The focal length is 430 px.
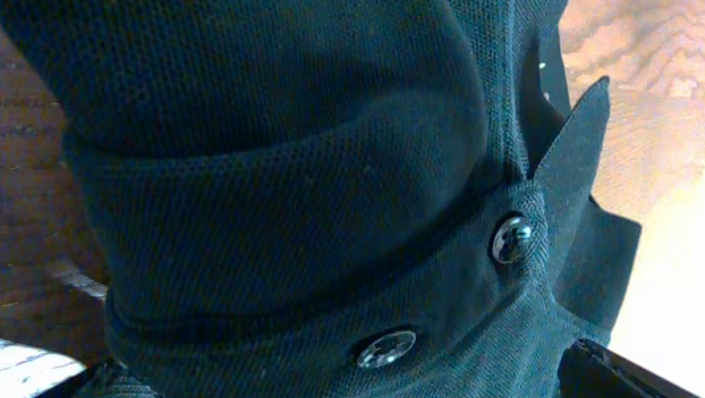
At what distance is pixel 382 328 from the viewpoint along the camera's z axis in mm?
75

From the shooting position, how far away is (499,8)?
0.292 feet

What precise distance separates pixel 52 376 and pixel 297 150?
2.78 inches

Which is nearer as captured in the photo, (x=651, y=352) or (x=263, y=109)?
(x=263, y=109)

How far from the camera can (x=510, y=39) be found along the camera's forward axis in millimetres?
93

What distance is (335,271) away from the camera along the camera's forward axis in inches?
2.77

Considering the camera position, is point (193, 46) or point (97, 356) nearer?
point (193, 46)

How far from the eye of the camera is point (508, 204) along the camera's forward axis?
3.62 inches

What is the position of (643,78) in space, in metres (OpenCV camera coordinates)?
(0.222, -0.091, 0.322)

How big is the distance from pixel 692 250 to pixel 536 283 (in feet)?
2.214

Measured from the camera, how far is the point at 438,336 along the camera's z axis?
8.5 cm

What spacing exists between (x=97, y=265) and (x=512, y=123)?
0.306ft

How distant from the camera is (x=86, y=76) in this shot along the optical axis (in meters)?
0.054

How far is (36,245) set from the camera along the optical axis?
80mm

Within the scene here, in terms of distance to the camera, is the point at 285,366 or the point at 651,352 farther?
the point at 651,352

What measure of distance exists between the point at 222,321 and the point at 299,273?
0.045 feet

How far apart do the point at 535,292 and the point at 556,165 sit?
0.114 feet

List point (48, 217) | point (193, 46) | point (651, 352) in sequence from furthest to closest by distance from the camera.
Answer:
point (651, 352) → point (48, 217) → point (193, 46)

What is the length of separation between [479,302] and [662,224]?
18.66 inches

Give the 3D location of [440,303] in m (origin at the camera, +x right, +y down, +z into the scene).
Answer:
(0.017, 0.020, 0.083)

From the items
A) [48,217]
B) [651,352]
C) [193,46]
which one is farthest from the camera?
[651,352]

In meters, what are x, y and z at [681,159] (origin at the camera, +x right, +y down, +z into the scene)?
(0.371, -0.044, 0.471)

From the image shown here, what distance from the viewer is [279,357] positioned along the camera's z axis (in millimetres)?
67
